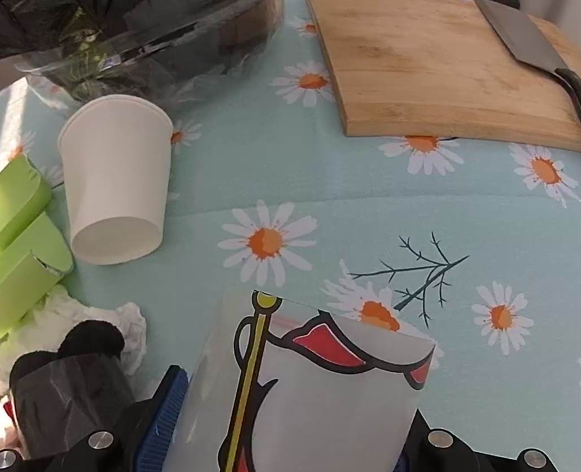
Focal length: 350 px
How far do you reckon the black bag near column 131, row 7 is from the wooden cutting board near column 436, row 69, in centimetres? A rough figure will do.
The distance is about 22 centimetres.
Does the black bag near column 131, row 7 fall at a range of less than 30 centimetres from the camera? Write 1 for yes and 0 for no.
1
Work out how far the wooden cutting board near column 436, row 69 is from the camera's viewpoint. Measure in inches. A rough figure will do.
About 10 inches.
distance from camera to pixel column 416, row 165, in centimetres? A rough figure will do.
The depth is 22 centimetres.
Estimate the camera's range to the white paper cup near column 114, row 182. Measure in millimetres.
161 millimetres, roughly.
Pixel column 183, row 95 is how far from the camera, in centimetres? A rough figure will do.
23 centimetres.
